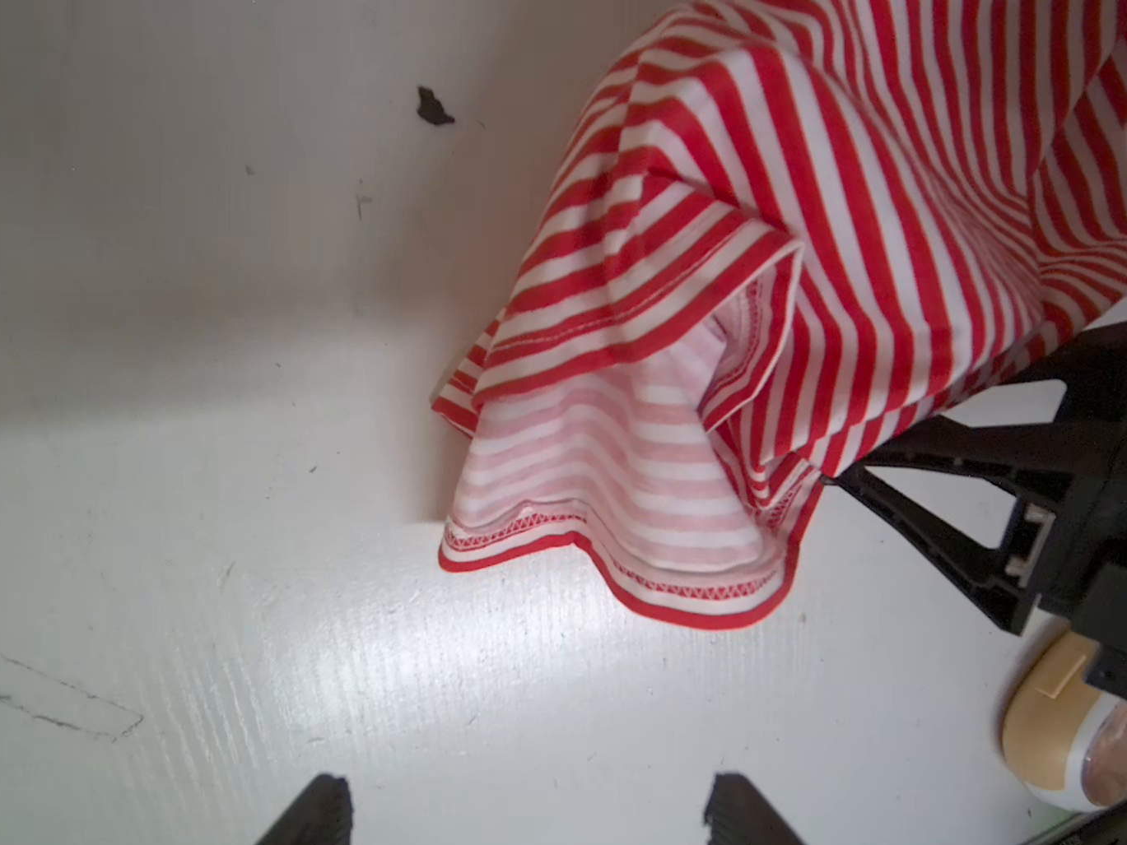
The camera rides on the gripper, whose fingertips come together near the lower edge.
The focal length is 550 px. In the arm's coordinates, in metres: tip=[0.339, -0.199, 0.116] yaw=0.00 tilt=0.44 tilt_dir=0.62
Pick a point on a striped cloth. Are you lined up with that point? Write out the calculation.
Striped cloth: at (839, 224)
Where the gripper would land: (418, 584)
Gap right in the image ≈ 0.090 m
Gap up in the image ≈ 0.100 m
Image right, in the arm's axes = (cos(yaw), sin(yaw)) = (cos(0.00), sin(0.00)) = (1.000, 0.000)
Image up, in the arm's axes = (-sin(yaw), cos(yaw)) = (0.000, 1.000)
Move = gap right · image right + gap up · image up = 0.090 · (1.000, 0.000) + 0.100 · (0.000, 1.000) = (0.090, 0.100) m
Goal = tip + move = (0.339, -0.199) + (0.090, 0.100) = (0.429, -0.099) m
Distance to move = √(0.090² + 0.100²) = 0.135 m
Lined up (within 0.02 m)? 0.135 ≥ 0.02, so no
